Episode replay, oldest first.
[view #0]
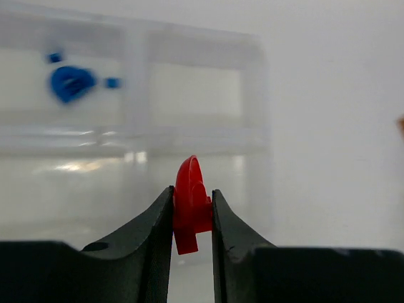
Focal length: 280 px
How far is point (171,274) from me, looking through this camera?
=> 34.7 cm
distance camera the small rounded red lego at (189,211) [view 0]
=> 13.4 cm
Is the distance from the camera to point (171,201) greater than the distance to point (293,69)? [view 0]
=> nope
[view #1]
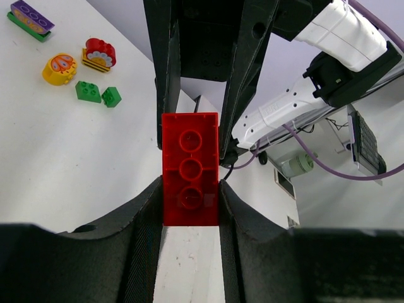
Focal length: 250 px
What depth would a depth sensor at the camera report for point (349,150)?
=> 83.5 cm
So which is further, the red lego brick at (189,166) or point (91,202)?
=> point (91,202)
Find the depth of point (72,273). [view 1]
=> 5.0 cm
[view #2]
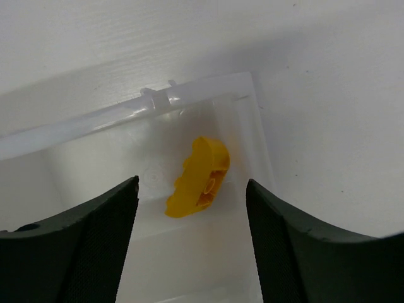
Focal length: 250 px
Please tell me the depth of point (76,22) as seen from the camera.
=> 17.9 cm
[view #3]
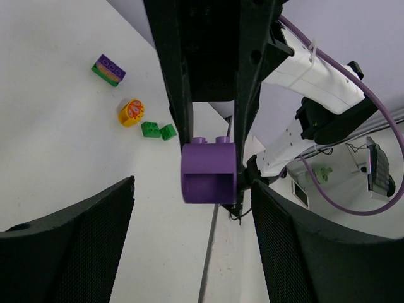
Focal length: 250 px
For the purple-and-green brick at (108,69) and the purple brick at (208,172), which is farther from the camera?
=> the purple-and-green brick
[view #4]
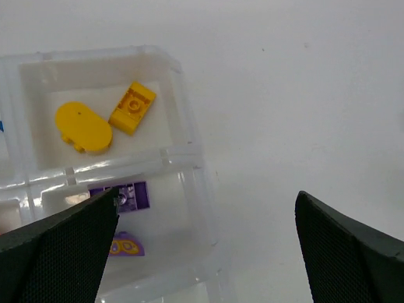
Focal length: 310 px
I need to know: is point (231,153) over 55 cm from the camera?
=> nope
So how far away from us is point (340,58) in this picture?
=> 50.3 cm
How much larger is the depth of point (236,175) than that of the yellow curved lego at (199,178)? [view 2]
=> 3.7 cm
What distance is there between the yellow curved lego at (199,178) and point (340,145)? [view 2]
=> 12.5 cm
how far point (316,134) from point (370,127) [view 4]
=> 11.3 cm
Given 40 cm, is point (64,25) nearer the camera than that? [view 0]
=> yep
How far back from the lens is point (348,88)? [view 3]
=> 35.6 cm
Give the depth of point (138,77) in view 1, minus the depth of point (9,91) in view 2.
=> 46.5 cm
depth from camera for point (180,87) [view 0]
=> 37.4 cm
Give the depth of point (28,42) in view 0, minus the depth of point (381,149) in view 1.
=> -66.9 cm
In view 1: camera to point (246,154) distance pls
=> 90.0 cm
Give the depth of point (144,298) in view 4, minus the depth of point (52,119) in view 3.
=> -15.0 cm
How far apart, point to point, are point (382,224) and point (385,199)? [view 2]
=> 2.5 cm
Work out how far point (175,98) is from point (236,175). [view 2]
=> 10.5 cm
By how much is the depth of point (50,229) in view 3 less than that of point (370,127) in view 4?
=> 42.6 cm
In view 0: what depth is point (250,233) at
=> 8.7 cm
